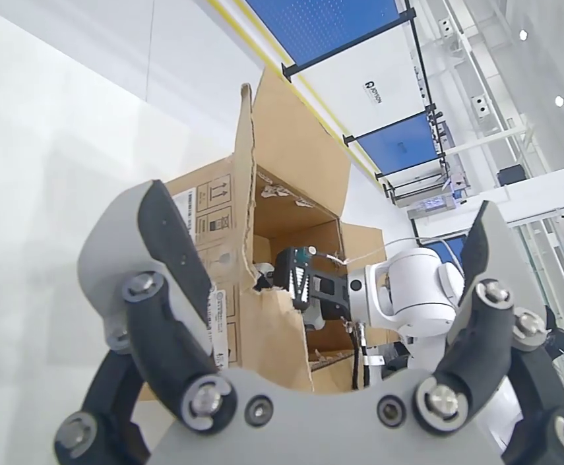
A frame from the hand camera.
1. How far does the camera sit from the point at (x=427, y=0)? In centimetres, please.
Approximately 695.5 cm.
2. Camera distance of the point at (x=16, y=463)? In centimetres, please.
Approximately 28.4 cm.
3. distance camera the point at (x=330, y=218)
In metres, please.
Approximately 0.581 m.
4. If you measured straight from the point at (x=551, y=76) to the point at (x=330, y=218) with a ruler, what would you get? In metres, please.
Approximately 8.875 m.
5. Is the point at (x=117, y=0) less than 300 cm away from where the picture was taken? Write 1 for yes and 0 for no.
1
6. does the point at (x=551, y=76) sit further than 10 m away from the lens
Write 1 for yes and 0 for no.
0
